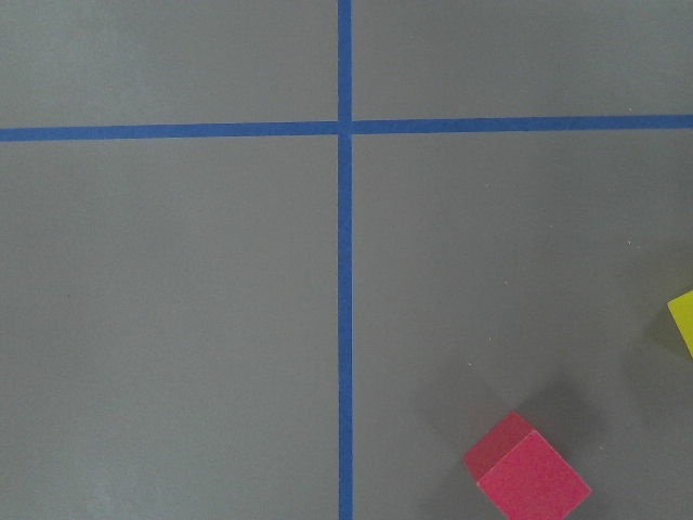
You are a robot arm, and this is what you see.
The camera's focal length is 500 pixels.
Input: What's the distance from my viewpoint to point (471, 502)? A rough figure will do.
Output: Estimated at 35 cm.
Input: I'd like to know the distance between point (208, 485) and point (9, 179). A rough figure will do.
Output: I get 27 cm.
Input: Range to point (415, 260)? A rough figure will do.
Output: 36 cm or so.
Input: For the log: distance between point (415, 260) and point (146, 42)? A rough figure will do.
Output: About 26 cm apart.
